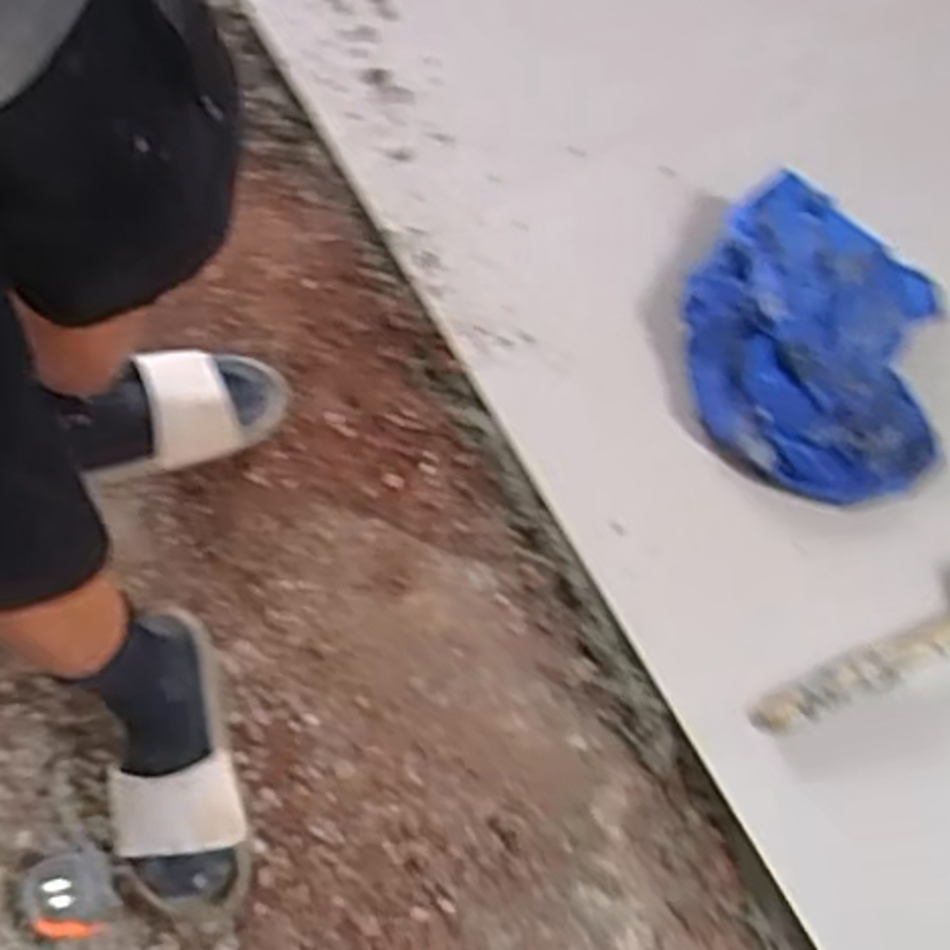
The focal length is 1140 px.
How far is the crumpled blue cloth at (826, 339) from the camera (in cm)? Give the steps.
Endpoints: (793, 172), (793, 496)
Actual span ≈ 33.6 cm
Span in pixels = 496 − 172 = 324 px
Depth = focal length × actual span ÷ span in pixels = 1140 × 33.6 ÷ 324 = 118.2 cm
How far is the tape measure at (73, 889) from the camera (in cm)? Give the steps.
Endpoints: (15, 895), (119, 895)
Actual span ≈ 9.1 cm
Span in pixels = 119 − 15 = 104 px
Depth = focal length × actual span ÷ span in pixels = 1140 × 9.1 ÷ 104 = 99.8 cm
